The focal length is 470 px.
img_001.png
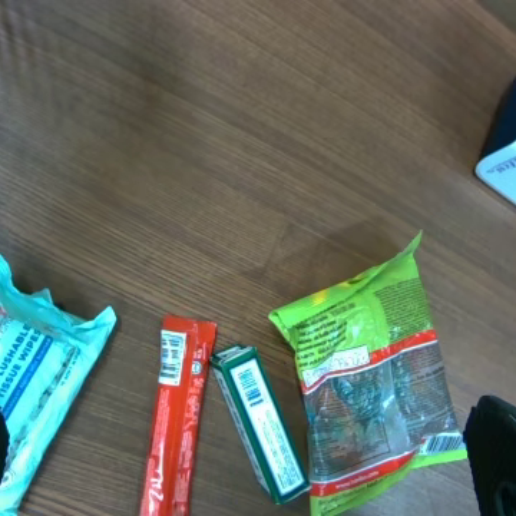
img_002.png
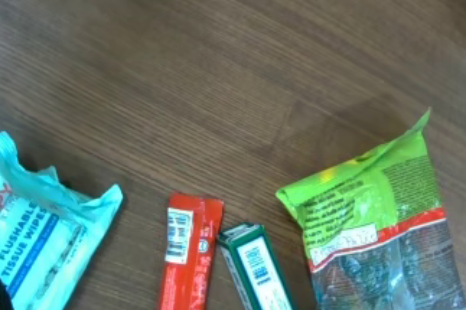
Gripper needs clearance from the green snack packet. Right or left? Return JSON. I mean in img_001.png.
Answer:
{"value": "left"}
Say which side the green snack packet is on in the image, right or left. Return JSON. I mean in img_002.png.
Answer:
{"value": "right"}
